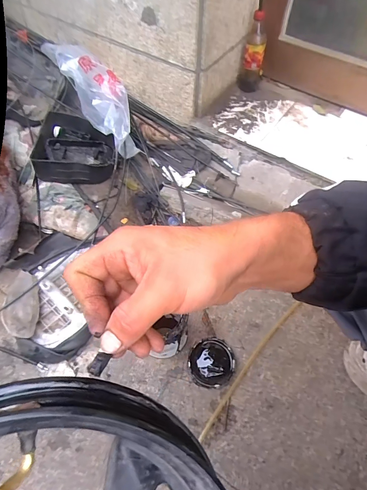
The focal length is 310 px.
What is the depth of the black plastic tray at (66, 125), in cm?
88.8
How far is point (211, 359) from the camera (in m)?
0.642
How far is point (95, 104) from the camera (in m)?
0.814
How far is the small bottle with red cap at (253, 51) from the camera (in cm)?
97.8
